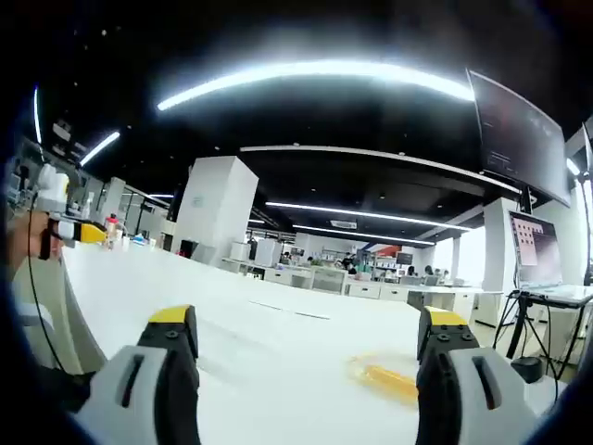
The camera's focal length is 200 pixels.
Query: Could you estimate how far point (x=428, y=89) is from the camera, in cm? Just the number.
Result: 148.8
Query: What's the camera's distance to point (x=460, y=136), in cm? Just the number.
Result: 196.1
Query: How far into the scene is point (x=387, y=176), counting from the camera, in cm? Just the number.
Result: 342.6
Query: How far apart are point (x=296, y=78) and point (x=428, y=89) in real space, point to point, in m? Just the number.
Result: 1.542
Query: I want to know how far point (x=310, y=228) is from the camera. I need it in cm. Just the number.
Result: 565.8
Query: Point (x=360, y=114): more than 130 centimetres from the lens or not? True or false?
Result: true
